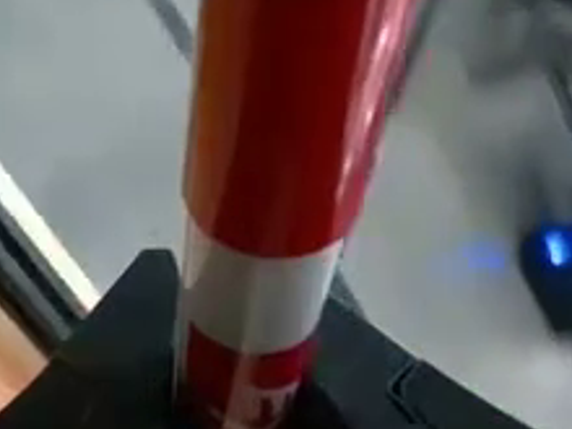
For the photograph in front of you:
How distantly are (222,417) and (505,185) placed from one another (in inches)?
144.37

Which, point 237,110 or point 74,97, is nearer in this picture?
point 237,110

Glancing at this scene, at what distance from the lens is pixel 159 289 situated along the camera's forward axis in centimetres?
9.2

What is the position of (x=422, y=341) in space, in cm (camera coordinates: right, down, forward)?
(40.7, 39.2, 276.9)

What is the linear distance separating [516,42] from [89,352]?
4.057 m

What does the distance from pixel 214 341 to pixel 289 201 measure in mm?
17

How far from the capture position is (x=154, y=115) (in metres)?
1.779

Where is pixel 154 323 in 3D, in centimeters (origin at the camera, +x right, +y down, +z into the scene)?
(-1.3, 1.1, 8.2)

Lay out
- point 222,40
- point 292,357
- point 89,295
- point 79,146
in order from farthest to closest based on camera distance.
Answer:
point 79,146
point 89,295
point 292,357
point 222,40

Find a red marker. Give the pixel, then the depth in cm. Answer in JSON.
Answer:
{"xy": [305, 40], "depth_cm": 4.9}

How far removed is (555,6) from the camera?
381.4 cm

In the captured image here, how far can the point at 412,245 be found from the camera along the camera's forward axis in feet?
9.176

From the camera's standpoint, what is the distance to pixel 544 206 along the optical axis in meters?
3.977

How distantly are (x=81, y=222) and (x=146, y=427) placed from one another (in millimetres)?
1532

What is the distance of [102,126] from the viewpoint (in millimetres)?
1635

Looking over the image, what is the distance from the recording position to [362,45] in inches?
1.96

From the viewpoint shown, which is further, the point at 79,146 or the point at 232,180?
the point at 79,146

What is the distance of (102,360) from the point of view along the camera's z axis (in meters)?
0.073
